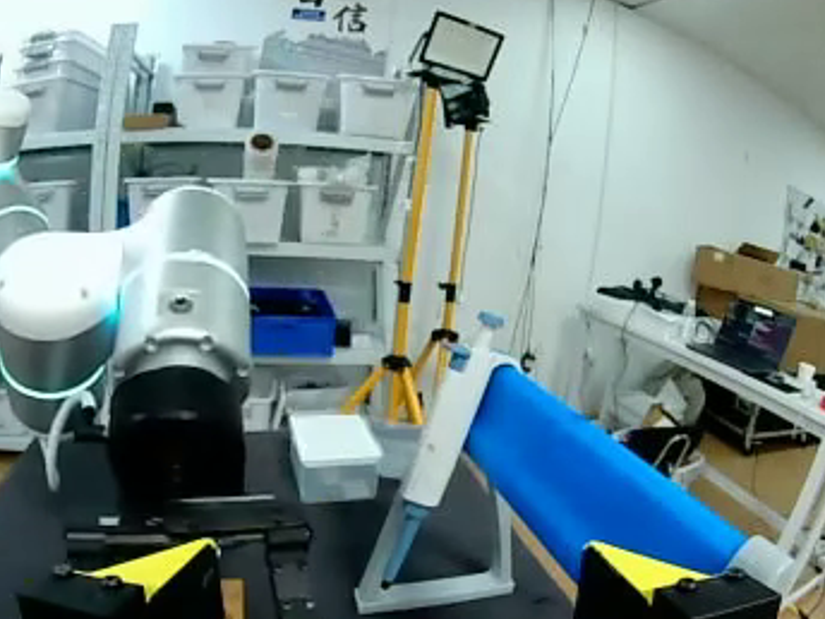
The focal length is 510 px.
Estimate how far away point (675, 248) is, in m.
2.855
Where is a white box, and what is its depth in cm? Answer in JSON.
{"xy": [336, 457], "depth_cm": 61.8}
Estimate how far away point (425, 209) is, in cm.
234.7
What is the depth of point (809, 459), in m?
2.542
